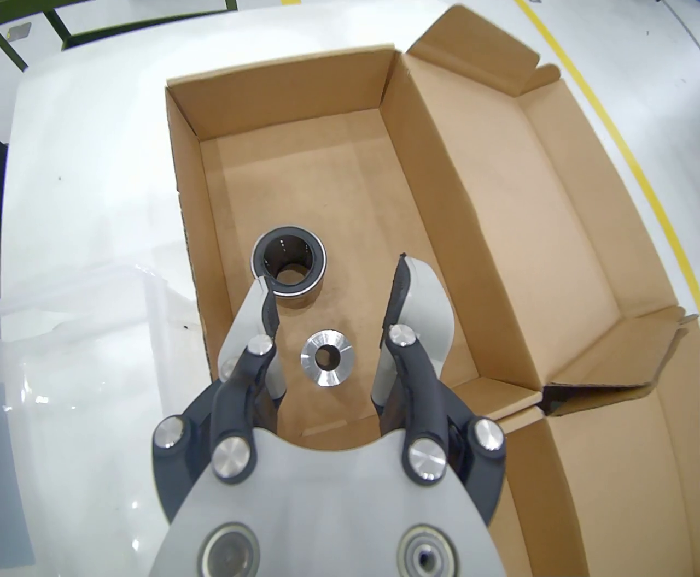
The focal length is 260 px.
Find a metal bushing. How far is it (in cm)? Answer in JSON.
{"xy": [290, 255], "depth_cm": 20.8}
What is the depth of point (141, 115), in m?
0.274
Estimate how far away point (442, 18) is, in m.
0.207
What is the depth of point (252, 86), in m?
0.227
